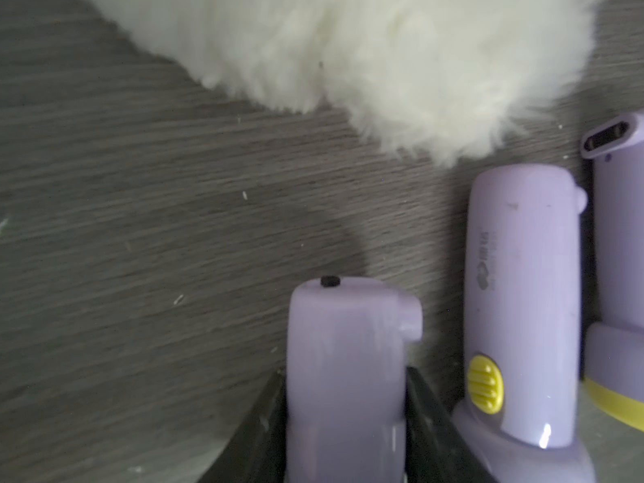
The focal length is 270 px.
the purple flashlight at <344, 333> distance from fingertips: 3.4 centimeters
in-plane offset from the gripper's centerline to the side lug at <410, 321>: right 2.0 centimeters, up 3.1 centimeters
